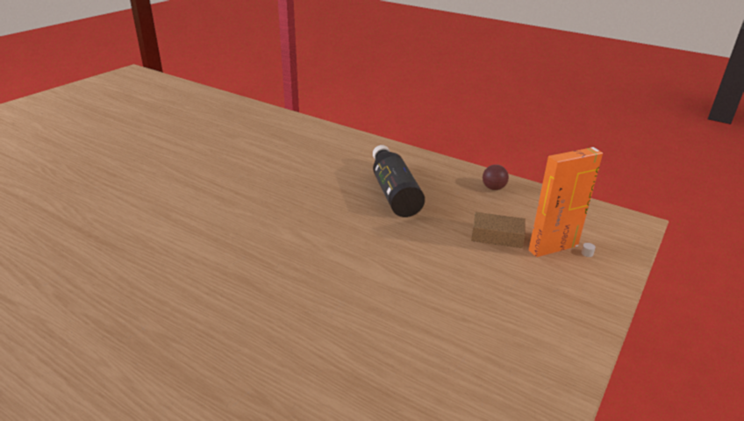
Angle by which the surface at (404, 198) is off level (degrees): 90
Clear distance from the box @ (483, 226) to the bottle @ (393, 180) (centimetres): 7.6
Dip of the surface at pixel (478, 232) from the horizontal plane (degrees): 89
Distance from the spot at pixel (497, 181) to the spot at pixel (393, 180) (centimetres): 17.8
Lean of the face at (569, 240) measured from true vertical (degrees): 0
